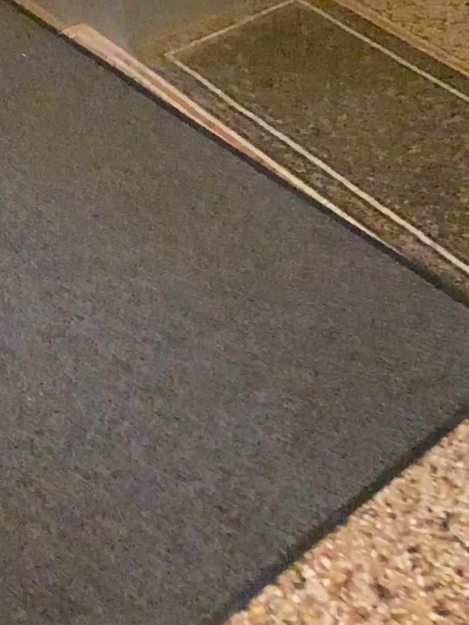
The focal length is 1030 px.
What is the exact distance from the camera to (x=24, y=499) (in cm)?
182

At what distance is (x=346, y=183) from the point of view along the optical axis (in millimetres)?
2422

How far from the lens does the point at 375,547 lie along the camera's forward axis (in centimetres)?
172

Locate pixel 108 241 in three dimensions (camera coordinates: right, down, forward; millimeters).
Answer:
(-278, -157, 2292)

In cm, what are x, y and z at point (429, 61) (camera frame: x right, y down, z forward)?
(53, -69, 279)

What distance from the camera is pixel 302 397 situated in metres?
1.95

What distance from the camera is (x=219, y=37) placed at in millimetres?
2888

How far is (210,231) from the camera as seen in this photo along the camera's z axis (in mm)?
2307

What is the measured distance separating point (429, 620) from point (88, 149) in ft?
4.73

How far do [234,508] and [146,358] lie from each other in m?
0.40

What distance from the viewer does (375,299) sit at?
2131 mm

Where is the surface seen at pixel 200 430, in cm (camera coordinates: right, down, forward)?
(-6, 22, 191)

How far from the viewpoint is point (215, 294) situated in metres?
2.16

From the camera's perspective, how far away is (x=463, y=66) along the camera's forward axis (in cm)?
277
